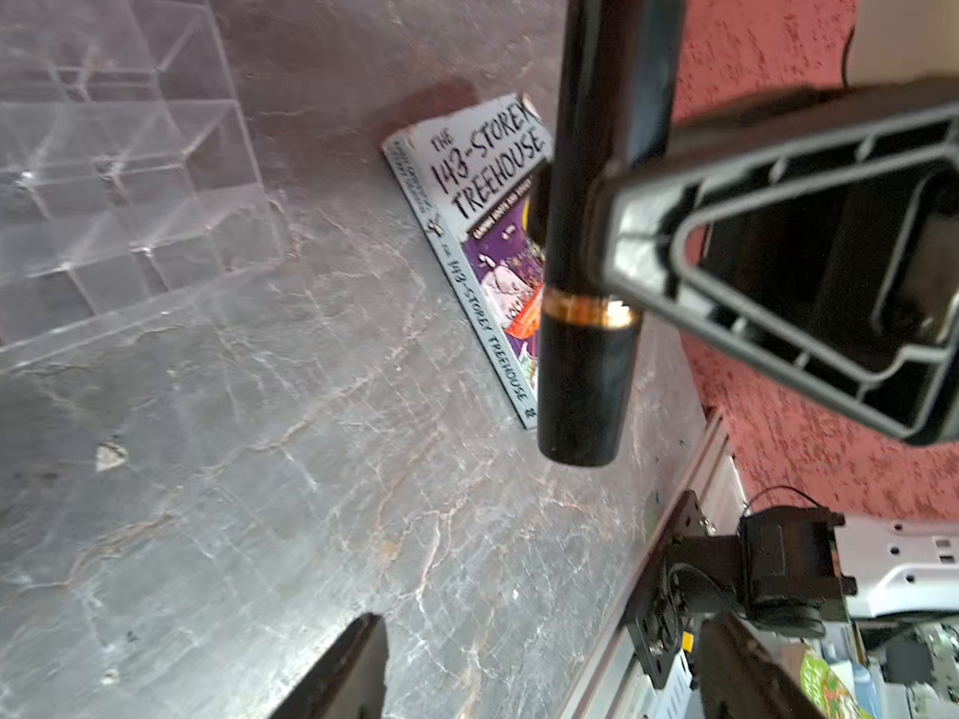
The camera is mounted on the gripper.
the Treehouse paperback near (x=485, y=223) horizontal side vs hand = left
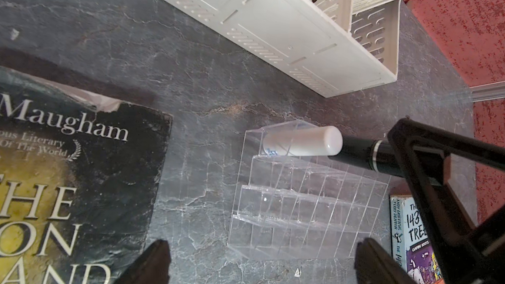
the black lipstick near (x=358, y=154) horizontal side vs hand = right
